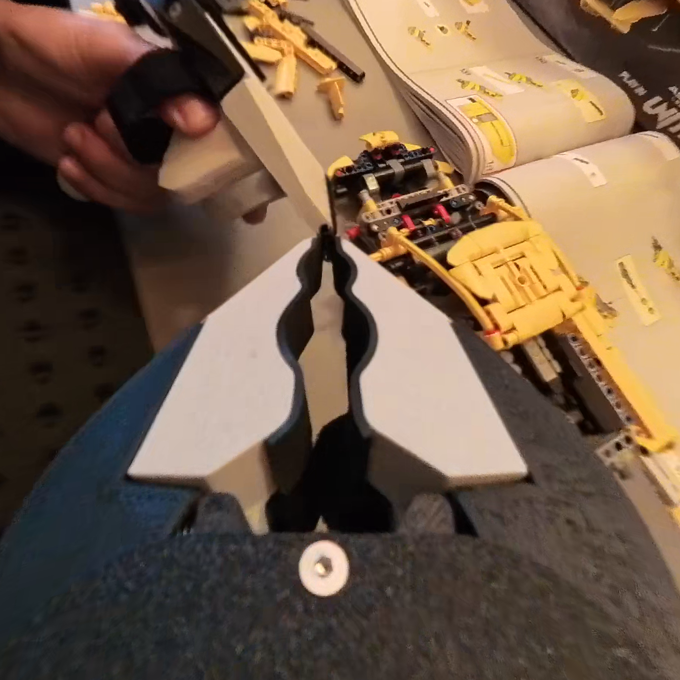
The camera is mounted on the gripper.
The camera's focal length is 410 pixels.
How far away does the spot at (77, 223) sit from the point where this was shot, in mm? About 215 mm.
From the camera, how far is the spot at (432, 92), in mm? Estimated at 313 mm.
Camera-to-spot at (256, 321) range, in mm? It's 96 mm away.
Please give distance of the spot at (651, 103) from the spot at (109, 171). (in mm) Roughly 472 mm in a straight line.
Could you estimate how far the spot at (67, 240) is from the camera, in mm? That's 210 mm.
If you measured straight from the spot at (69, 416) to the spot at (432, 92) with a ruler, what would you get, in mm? About 336 mm.
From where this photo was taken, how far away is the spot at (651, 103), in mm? Roughly 367 mm.
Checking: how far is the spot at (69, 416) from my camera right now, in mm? The depth is 188 mm.
